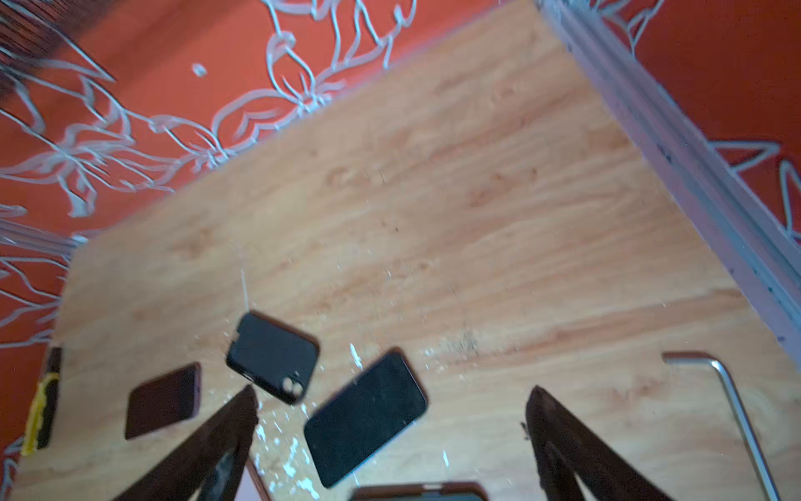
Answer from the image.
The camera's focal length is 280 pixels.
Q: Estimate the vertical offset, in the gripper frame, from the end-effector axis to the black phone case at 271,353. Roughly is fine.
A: 22 cm down
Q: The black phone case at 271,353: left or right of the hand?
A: left
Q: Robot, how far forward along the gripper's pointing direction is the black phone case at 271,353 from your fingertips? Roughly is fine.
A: about 22 cm
